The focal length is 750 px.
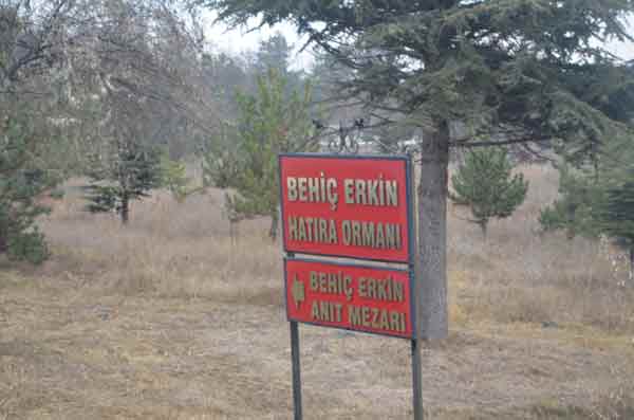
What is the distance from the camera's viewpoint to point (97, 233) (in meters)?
18.3

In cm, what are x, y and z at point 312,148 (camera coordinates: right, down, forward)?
(-8, -104, 1274)

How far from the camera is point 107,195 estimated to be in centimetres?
2031

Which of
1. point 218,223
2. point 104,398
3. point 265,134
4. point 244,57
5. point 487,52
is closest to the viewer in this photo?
point 104,398

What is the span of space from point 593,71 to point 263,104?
9.99 metres

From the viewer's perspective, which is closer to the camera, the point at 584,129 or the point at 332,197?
the point at 332,197

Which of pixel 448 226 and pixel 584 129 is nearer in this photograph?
pixel 584 129

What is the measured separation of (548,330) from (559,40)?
172 inches

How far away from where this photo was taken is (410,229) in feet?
16.0

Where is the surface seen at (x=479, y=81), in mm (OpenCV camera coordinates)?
(1722, -1358, 8000)

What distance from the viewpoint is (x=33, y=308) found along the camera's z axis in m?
11.1

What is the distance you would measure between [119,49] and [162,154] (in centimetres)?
1027

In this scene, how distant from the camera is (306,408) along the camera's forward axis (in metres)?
6.94

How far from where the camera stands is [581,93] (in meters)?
8.27

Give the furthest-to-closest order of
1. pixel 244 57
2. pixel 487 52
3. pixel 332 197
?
pixel 244 57, pixel 487 52, pixel 332 197

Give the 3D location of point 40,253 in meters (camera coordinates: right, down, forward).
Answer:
(-5.06, 0.79, 13.79)

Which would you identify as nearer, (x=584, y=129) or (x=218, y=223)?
(x=584, y=129)

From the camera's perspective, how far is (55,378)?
7.43 meters

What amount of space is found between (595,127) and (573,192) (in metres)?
10.1

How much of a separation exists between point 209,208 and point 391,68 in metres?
14.1

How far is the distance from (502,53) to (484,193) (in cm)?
1085

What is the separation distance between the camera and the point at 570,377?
8305mm

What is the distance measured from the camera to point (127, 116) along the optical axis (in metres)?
9.70
